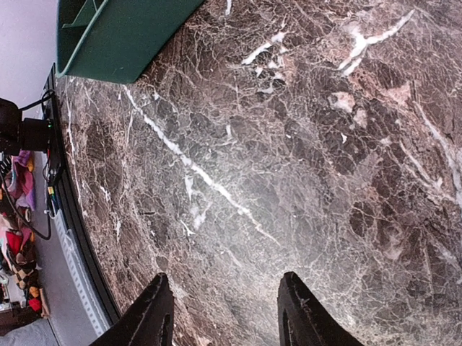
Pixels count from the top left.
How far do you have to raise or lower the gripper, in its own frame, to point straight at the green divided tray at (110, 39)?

11.5 centimeters up

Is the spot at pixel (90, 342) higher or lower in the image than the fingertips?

lower

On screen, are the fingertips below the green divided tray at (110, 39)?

yes

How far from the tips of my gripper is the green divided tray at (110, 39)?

approximately 21.1 centimeters

